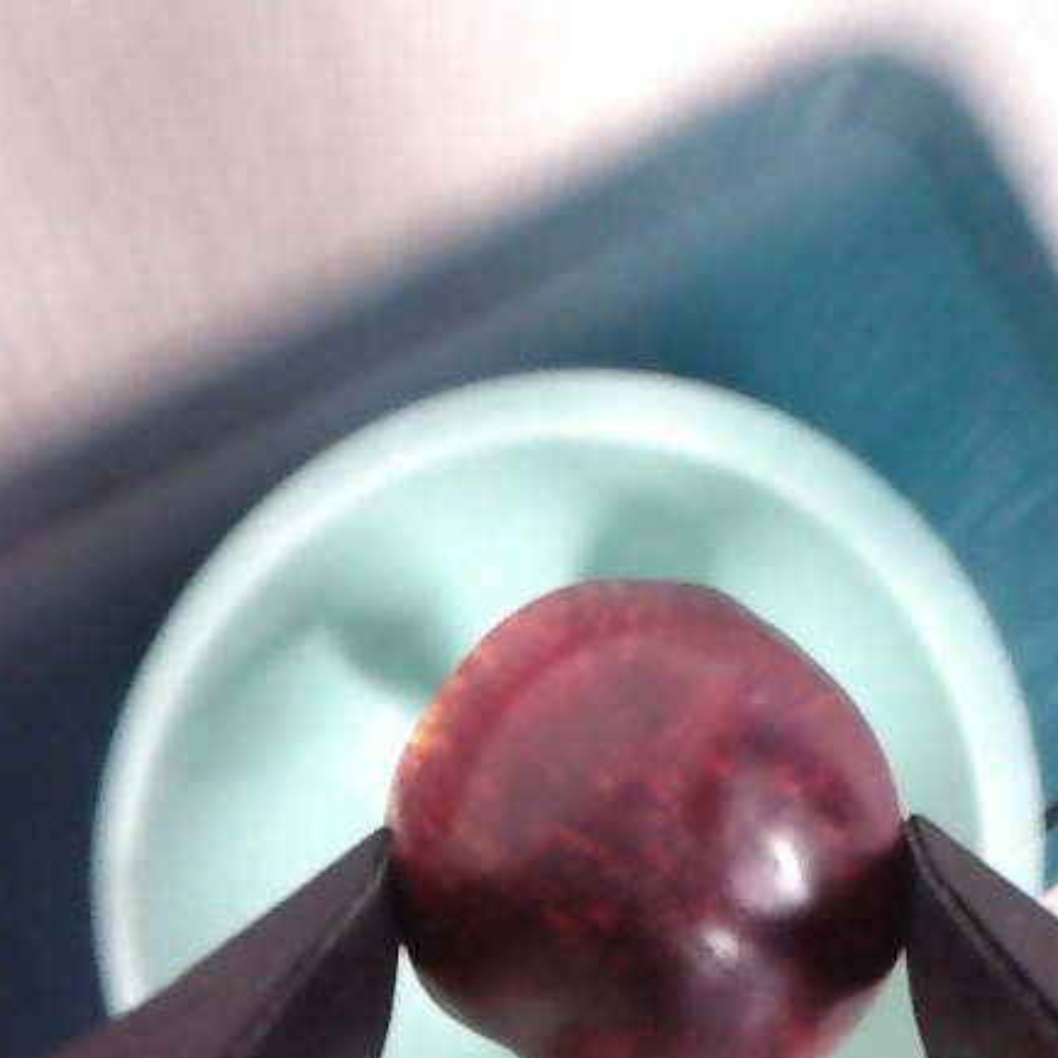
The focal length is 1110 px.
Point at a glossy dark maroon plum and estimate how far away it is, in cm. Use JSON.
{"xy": [651, 917], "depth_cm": 10.0}
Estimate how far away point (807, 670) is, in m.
0.118
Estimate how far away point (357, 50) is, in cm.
21.2
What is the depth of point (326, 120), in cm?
21.0
